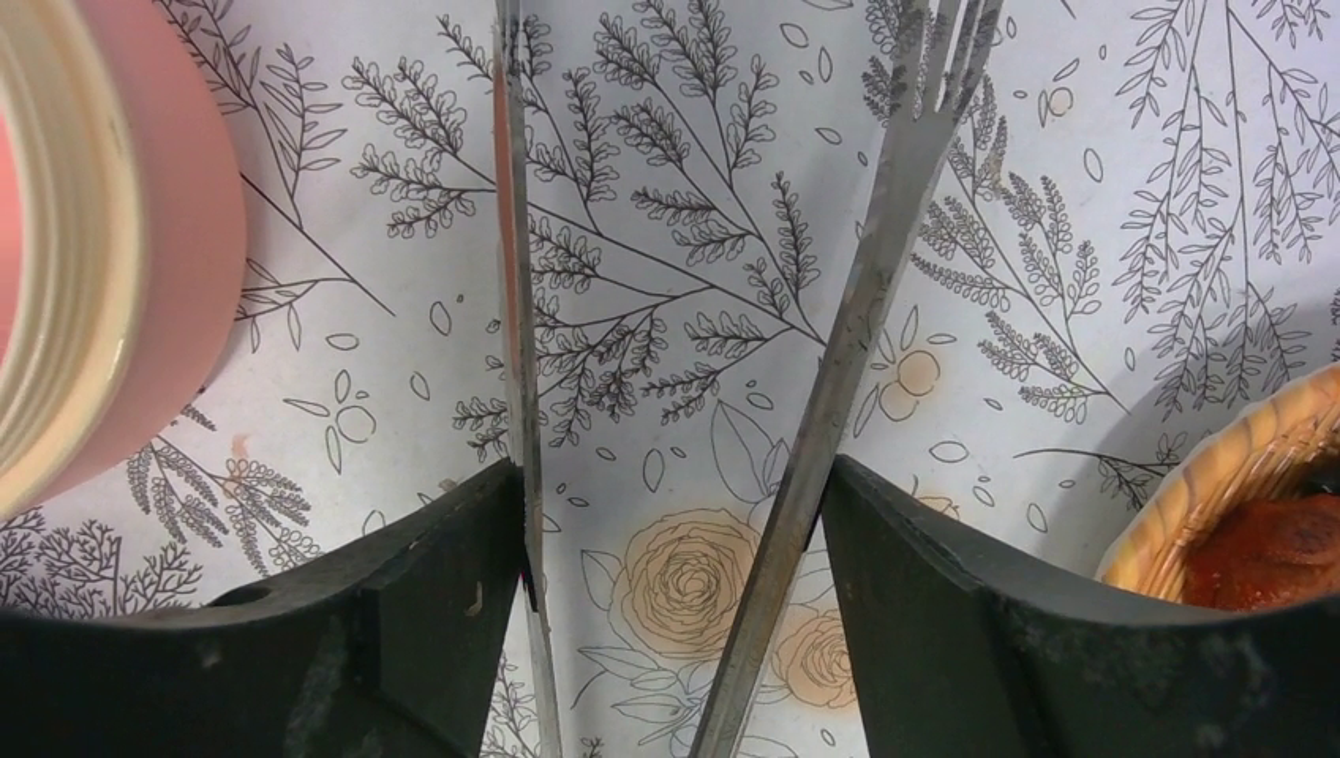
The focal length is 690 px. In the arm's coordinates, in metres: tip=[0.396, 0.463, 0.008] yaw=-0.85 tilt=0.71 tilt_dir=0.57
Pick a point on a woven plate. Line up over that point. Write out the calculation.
Woven plate: at (1244, 465)
Going straight down, the gripper lands at: (669, 462)
Gap right in the image ≈ 0.125 m
Gap up in the image ≈ -0.001 m
Image right, in the arm's axes = (cos(yaw), sin(yaw)) = (cos(-0.85), sin(-0.85)) = (0.660, -0.751)
Image up, in the arm's axes = (-sin(yaw), cos(yaw)) = (0.751, 0.660)
Move = gap right * image right + gap up * image up = 0.125 * (0.660, -0.751) + (-0.001) * (0.751, 0.660) = (0.082, -0.095) m
New position = tip + move = (0.396, 0.463) + (0.082, -0.095) = (0.478, 0.368) m
Distance to move = sqrt(0.082^2 + (-0.095)^2) = 0.125 m
Lined up to begin with (within 0.02 m)? 0.125 >= 0.02, so no
